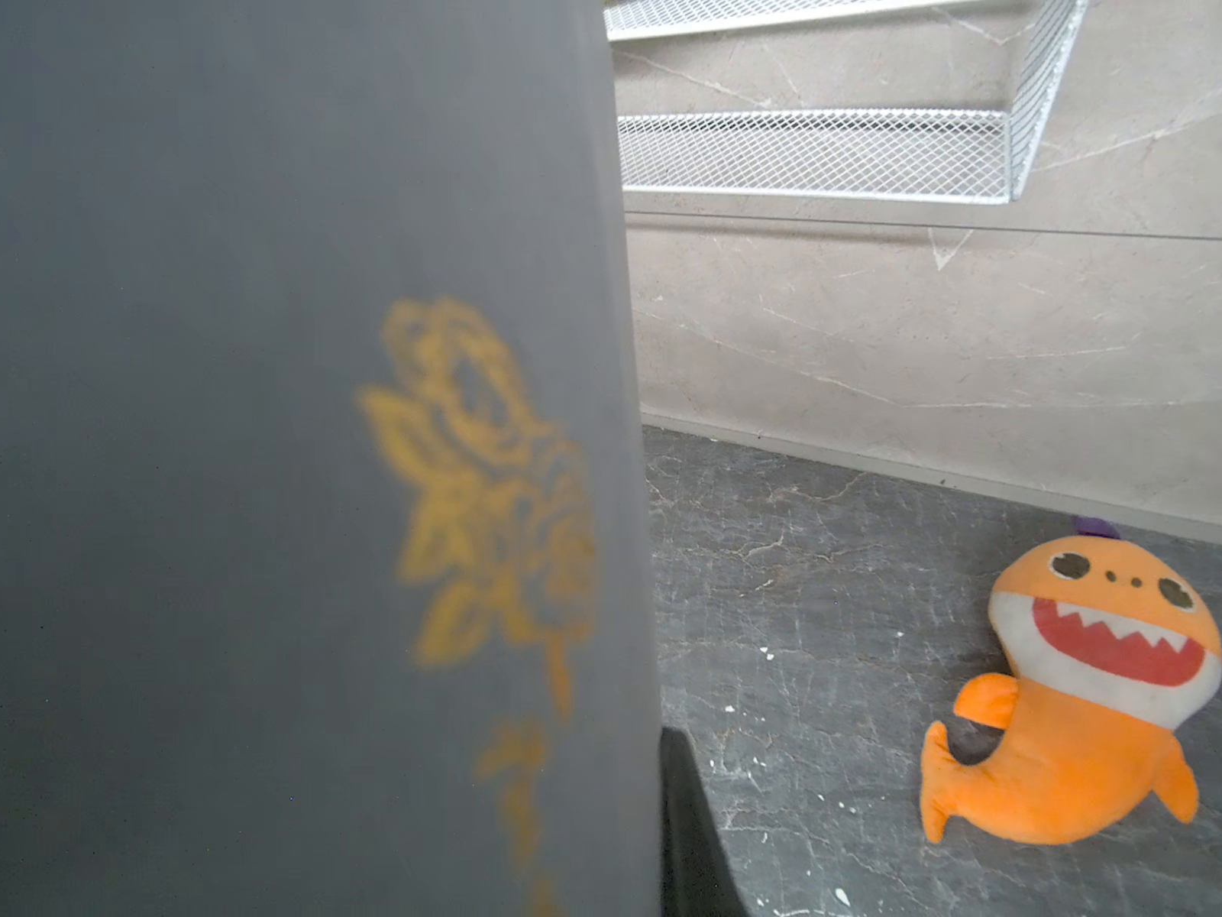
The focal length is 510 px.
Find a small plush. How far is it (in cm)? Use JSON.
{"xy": [1101, 622], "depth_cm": 32.4}
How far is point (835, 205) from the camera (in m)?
0.411
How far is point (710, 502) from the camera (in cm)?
52.9
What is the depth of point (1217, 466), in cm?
43.5
